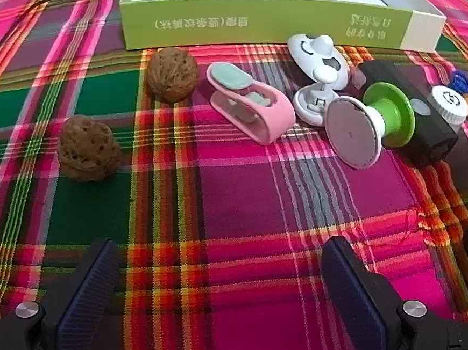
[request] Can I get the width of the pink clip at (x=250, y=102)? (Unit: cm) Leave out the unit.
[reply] 2.5
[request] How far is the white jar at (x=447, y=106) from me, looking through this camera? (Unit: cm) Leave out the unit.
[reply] 15.3
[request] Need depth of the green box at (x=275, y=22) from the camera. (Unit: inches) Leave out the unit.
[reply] 7.8
